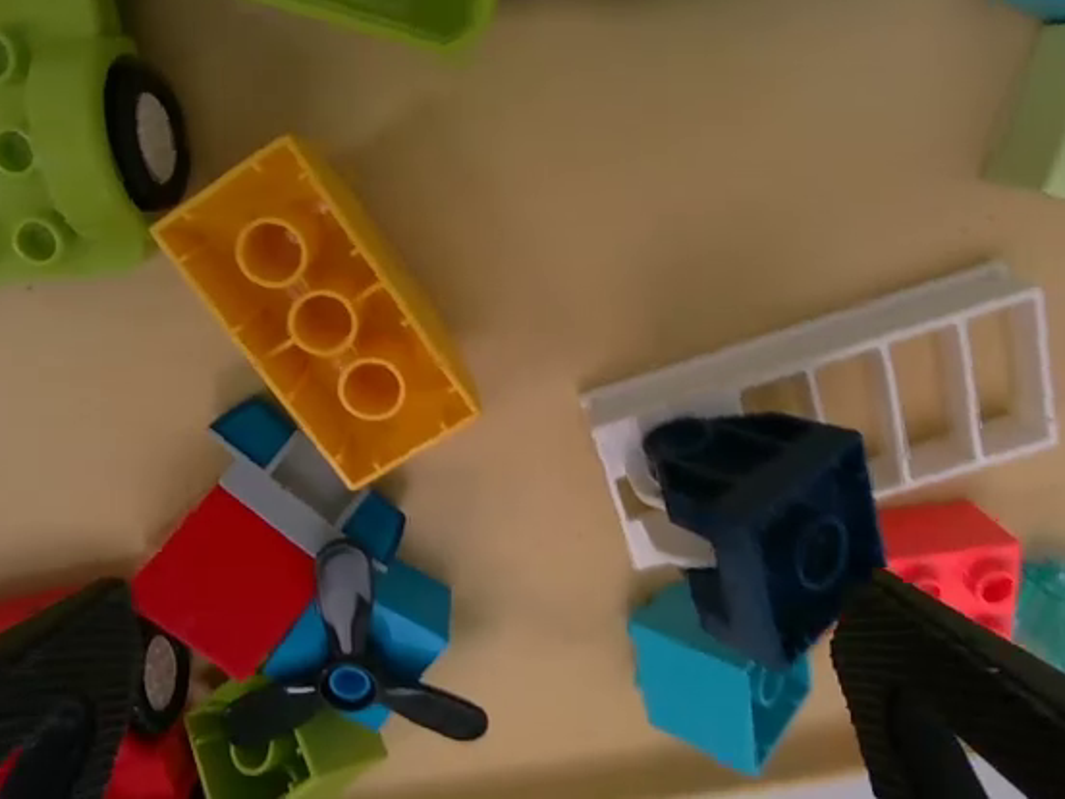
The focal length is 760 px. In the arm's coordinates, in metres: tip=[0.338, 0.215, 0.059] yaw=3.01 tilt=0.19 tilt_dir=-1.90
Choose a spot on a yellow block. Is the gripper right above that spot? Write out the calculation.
Yellow block: pixel (317, 321)
Where the gripper would land: (478, 433)
Error right in the picture ≈ -0.031 m
Error up in the picture ≈ 0.023 m
Picture right, in the arm's axes = (cos(yaw), sin(yaw)) = (cos(3.01), sin(3.01)) = (-0.991, 0.131)
Picture up, in the arm's axes = (-sin(yaw), cos(yaw)) = (-0.131, -0.991)
Move = error right * picture right + error up * picture up = -0.031 * (-0.991, 0.131) + 0.023 * (-0.131, -0.991) = (0.028, -0.027) m
Goal = tip + move = (0.338, 0.215) + (0.028, -0.027) = (0.366, 0.188) m
Length of the move = sqrt(0.028^2 + (-0.027)^2) = 0.039 m
Lined up (within 0.02 m)? 0.039 >= 0.02, so no
